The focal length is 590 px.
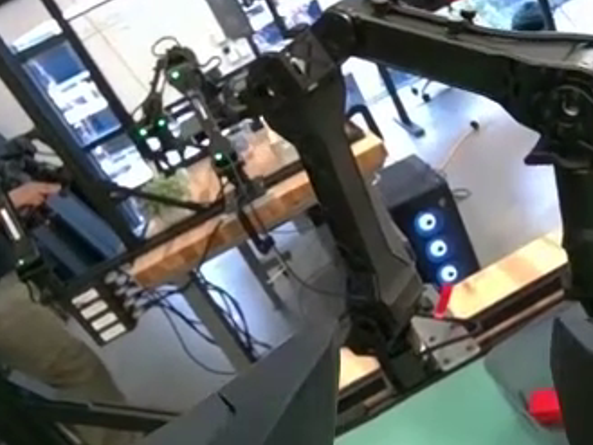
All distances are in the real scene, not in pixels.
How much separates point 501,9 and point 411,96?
3.201ft

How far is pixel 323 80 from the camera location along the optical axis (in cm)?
50.9

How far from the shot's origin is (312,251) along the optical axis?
10.001 ft

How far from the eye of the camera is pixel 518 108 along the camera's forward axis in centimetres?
39.2

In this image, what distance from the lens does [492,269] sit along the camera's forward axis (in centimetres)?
79.7

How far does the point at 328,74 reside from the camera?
51.0 centimetres

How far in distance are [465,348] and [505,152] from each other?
2864mm

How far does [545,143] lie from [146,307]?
1.599m

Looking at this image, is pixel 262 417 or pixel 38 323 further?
pixel 38 323

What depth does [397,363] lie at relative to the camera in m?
0.660

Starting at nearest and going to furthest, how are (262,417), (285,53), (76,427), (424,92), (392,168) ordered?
(262,417), (285,53), (76,427), (392,168), (424,92)

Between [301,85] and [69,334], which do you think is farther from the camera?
[69,334]

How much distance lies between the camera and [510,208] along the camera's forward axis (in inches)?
106.26

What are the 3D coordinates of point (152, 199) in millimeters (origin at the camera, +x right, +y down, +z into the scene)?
(-414, -67, 1847)

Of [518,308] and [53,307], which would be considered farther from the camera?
[53,307]

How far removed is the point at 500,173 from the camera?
3.085 m

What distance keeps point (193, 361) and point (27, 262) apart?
0.657 m

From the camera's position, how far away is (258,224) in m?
1.628

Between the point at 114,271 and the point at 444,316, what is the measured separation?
1.295 m

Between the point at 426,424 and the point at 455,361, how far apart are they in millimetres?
86

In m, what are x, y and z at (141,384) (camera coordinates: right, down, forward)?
(-0.556, 0.599, 2.258)

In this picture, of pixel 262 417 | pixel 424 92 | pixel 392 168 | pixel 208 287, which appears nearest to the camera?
pixel 262 417

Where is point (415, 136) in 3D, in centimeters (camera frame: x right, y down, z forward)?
(85.7, -61.9, 413.8)
